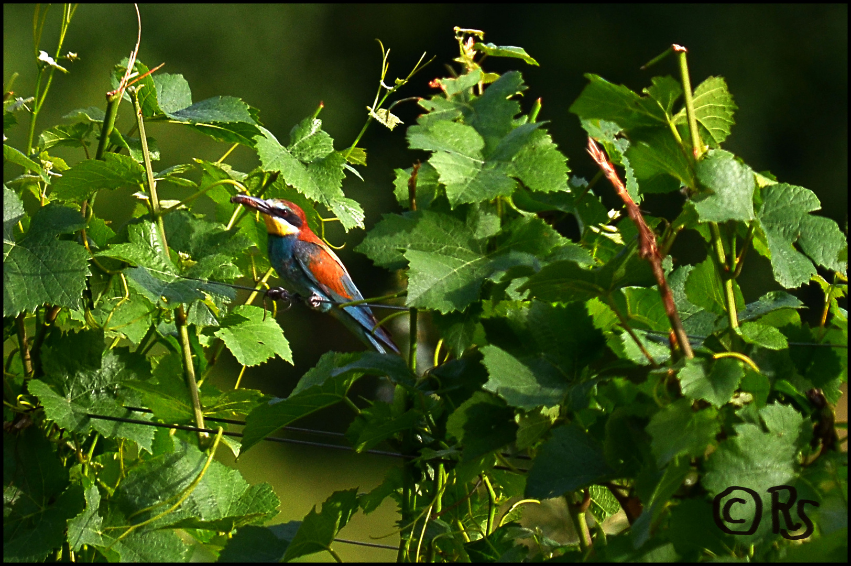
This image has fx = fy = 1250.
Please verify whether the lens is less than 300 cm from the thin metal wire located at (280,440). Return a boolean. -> true
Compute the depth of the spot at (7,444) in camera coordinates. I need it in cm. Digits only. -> 147
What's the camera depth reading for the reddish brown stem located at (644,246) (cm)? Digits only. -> 112
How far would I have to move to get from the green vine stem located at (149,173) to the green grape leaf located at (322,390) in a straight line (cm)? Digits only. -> 37
